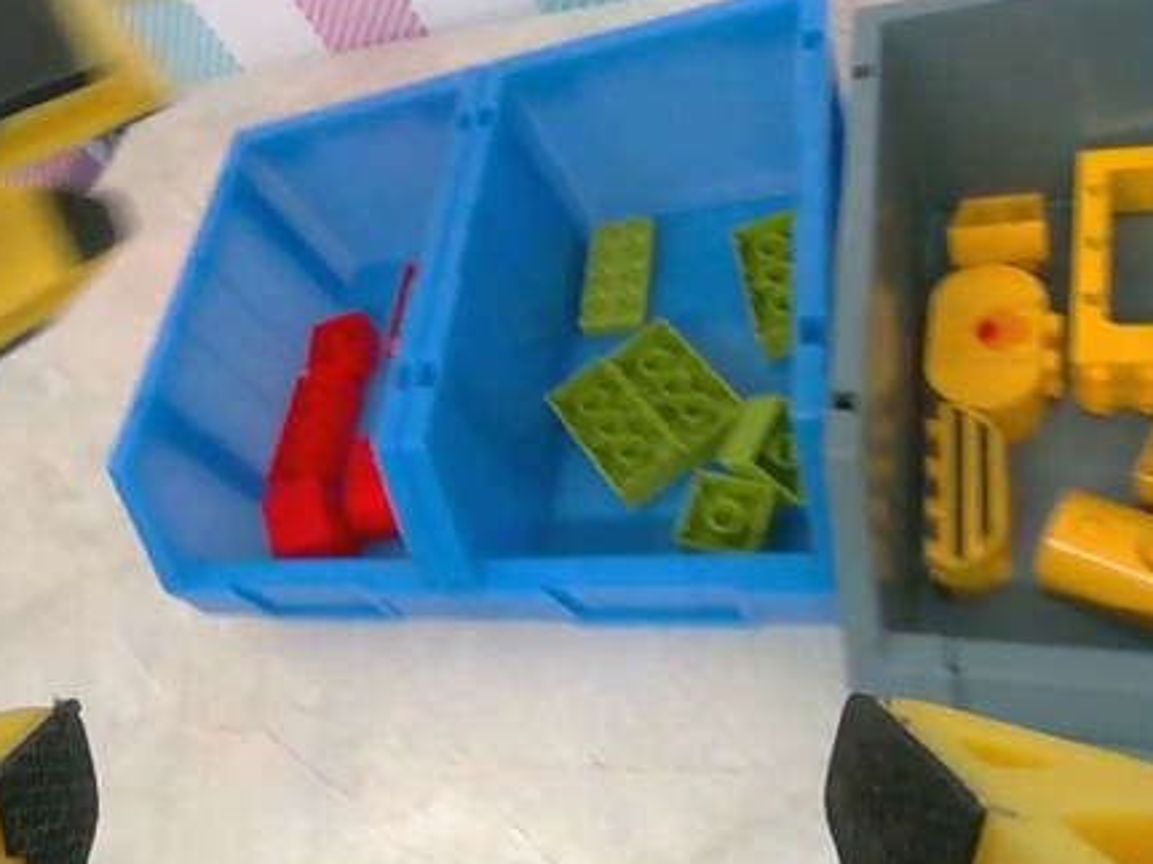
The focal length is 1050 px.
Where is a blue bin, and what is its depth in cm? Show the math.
Pixel: (696, 119)
Edge pixels: (472, 615), (479, 69)
Apparent size = √((479 - 472)² + (615 - 69)²) = 546 px
Real size ≈ 24.3 cm
Depth = focal length × real size / apparent size = 1050 × 24.3 / 546 = 46.7 cm
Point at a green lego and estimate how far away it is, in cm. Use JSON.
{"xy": [619, 263], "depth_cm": 51.8}
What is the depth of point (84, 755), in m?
0.091
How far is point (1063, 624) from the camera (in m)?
0.351
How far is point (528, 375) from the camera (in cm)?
46.1
